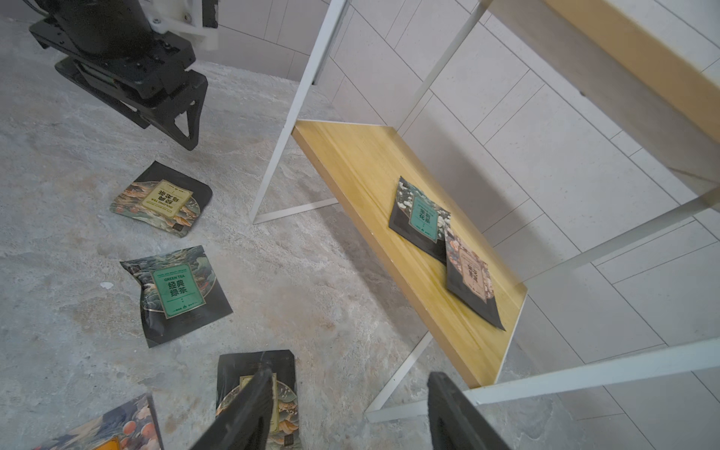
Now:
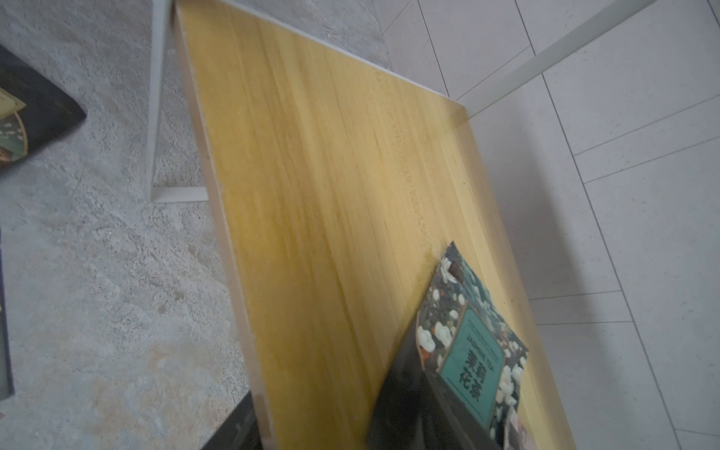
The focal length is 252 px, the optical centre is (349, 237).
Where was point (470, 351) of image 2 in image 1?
[421, 209]
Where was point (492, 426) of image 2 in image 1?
[438, 233]
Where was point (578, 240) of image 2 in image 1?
[495, 179]
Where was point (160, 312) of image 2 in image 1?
[275, 273]
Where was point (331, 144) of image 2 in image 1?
[345, 152]
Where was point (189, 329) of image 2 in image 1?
[291, 280]
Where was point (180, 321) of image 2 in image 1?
[286, 277]
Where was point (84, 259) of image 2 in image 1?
[236, 254]
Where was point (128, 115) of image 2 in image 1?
[227, 187]
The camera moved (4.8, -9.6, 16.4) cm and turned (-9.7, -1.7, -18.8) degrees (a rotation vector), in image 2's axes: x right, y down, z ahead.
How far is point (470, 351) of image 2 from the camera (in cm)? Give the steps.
Same point in image 1: (421, 209)
Lens distortion: small, but non-square pixels can throw off triangulation
Depth ~ 11.8 cm
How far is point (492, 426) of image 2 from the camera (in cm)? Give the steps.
Same point in image 1: (438, 233)
Lens distortion: small, but non-square pixels can throw off triangulation
Depth ~ 11.4 cm
